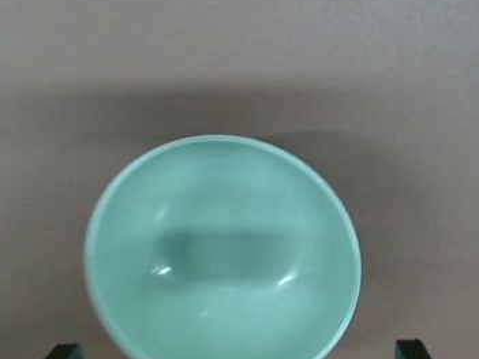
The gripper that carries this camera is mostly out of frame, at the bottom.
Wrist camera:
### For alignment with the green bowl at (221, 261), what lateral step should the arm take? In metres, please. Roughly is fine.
left 0.02 meters

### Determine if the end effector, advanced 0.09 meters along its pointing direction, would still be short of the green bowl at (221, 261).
yep

